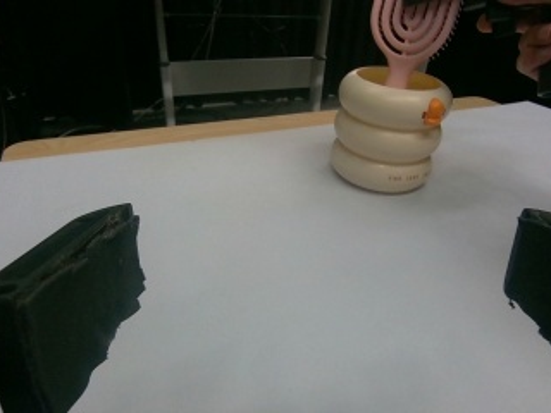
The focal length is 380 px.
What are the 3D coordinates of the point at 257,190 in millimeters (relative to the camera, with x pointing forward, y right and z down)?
(351, -17, -15)

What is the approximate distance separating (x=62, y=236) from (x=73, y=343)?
20 mm

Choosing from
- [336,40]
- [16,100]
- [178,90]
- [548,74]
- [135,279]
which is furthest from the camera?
[336,40]

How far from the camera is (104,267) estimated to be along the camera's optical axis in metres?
0.073

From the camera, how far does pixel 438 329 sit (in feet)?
0.742

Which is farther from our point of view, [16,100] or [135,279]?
[16,100]

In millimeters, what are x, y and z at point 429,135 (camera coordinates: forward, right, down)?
(327, 137, -64)

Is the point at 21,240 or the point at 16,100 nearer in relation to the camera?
the point at 21,240

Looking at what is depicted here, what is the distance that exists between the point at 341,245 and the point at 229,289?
0.313ft

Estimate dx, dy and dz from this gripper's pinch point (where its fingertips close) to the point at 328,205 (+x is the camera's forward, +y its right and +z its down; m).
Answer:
(0.221, 0.034, -0.008)

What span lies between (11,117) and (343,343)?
1.523m

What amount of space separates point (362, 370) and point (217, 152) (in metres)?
0.281

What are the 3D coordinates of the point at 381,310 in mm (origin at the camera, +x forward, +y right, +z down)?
(237, 68, 67)

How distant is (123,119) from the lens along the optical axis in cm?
165.0

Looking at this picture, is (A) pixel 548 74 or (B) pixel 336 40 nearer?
(A) pixel 548 74

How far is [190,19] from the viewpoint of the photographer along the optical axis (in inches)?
68.76

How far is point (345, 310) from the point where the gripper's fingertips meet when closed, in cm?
13.9

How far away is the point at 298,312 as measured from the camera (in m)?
0.233

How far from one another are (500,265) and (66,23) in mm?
1774

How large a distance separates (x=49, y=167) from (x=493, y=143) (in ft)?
1.688

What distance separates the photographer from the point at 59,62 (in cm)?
162.5

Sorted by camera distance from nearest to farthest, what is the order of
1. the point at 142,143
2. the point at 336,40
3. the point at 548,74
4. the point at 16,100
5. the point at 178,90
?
1. the point at 548,74
2. the point at 142,143
3. the point at 16,100
4. the point at 178,90
5. the point at 336,40

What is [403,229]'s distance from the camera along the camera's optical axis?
31.0 centimetres

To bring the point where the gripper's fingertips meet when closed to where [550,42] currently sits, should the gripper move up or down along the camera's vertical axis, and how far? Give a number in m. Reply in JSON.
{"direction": "up", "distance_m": 0.126}

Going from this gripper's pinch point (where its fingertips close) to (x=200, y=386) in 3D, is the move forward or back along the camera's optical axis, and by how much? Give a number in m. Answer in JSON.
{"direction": "forward", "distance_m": 0.078}

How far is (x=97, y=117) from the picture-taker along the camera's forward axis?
1709mm

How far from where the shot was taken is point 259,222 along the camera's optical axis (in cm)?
30.8
